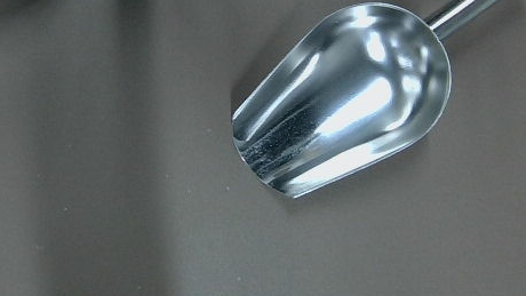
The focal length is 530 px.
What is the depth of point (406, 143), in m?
0.345
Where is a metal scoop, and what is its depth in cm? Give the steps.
Location: (359, 90)
Opposite edges: (378, 4), (436, 120)
Span in the image = sqrt((436 - 378)**2 + (120 - 4)**2) = 130 px
True span ~ 8.4 cm
Depth = focal length * true span / span in the image = 530 * 8.4 / 130 = 34.2 cm
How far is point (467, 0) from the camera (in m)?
0.337
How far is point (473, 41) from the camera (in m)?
0.378
